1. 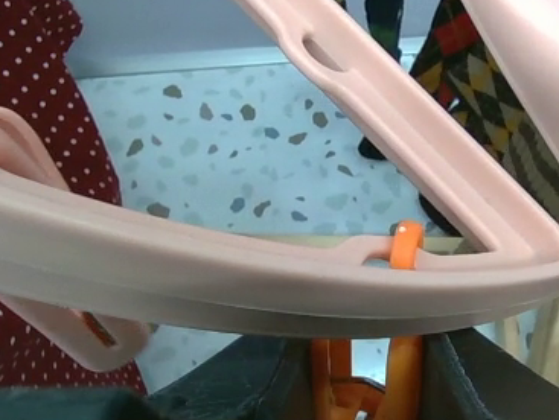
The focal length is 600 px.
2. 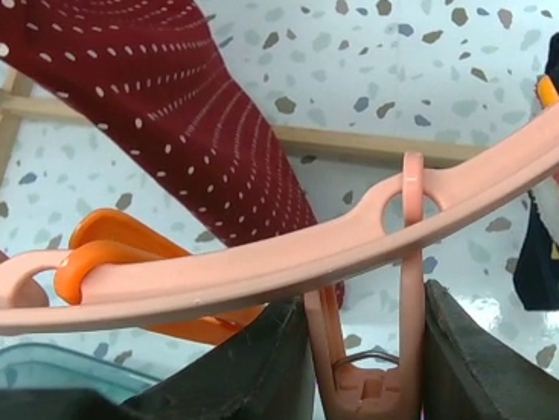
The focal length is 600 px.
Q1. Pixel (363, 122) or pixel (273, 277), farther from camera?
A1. Pixel (363, 122) is deeper.

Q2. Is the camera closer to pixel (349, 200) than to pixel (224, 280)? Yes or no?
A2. No.

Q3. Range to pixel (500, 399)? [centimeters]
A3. About 7.2 centimeters from the camera.

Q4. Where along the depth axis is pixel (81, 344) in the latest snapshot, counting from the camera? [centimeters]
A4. I'd say 56.0 centimeters.

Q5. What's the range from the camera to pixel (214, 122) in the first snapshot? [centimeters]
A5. Around 60.3 centimeters.

